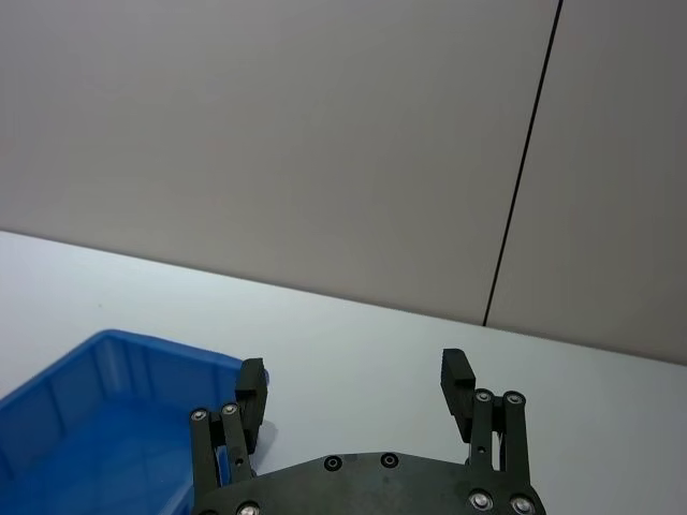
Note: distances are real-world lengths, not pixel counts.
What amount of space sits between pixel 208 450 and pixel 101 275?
604 millimetres

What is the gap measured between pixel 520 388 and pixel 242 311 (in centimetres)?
35.5

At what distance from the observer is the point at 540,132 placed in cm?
45.8

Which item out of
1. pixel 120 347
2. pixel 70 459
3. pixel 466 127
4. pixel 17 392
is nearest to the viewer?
pixel 17 392

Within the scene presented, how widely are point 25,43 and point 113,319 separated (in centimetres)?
42.3

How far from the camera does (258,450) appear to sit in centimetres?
38.1

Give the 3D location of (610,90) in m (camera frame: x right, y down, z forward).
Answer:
(0.271, -0.170, 0.423)

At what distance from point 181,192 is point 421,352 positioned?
41.6 centimetres

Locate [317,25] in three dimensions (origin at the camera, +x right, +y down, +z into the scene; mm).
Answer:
(-29, -270, 487)

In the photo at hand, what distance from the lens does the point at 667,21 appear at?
0.390m

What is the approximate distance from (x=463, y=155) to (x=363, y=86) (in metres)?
0.142

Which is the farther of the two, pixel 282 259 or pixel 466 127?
pixel 282 259

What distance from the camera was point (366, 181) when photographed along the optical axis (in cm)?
54.1

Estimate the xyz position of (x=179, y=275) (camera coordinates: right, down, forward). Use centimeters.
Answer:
(-25.0, 2.7, 65.1)

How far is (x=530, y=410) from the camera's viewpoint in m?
0.437

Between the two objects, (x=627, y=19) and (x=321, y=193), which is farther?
(x=321, y=193)

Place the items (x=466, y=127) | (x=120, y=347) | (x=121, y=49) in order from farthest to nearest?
1. (x=121, y=49)
2. (x=466, y=127)
3. (x=120, y=347)

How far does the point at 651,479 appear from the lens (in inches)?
14.72

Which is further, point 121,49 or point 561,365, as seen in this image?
point 121,49

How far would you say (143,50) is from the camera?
1.850ft

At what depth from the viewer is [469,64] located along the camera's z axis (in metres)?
0.454

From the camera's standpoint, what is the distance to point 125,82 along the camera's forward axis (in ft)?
1.931

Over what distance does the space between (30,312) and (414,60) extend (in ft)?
1.857
